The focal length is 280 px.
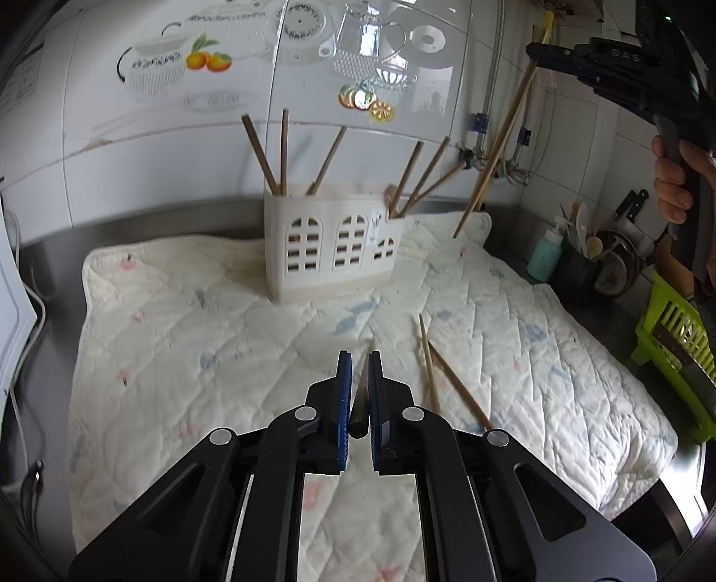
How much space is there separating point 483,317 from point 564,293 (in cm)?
30.1

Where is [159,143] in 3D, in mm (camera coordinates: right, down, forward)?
(-267, -195, 255)

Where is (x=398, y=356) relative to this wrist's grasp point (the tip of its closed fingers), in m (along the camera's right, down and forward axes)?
(0.042, 0.040, 0.173)

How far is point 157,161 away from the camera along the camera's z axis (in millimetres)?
267

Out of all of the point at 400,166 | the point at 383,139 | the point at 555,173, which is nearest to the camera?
the point at 383,139

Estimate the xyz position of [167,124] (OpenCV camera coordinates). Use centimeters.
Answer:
(-25.4, -21.7, 24.6)

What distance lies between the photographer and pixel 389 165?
436mm

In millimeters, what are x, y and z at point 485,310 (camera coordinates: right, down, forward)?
(198, 32, 405)

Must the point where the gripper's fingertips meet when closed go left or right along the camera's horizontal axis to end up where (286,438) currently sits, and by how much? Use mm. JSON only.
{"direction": "left", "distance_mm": 21}

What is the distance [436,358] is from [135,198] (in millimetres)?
458

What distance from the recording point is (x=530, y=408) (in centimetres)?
25.0

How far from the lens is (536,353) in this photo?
1.085ft

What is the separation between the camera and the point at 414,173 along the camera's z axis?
0.467m

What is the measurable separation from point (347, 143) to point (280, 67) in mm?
160

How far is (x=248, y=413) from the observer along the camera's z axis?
0.212 metres

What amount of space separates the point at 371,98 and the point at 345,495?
1.602 ft

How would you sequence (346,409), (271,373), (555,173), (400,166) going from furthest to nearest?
(555,173)
(400,166)
(271,373)
(346,409)

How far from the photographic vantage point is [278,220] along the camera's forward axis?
28.5 cm

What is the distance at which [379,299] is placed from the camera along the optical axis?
0.389m

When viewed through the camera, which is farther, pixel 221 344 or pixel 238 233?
pixel 238 233

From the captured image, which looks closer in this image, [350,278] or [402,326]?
[402,326]

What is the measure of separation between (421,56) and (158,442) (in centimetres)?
61.4

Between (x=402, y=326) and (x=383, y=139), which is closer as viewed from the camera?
(x=402, y=326)

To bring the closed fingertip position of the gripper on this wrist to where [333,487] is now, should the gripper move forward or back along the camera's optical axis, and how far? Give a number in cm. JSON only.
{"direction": "forward", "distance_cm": 4.1}

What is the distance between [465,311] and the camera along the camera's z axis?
0.394 m

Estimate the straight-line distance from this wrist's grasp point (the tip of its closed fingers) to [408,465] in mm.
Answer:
68

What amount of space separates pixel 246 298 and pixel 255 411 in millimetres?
170
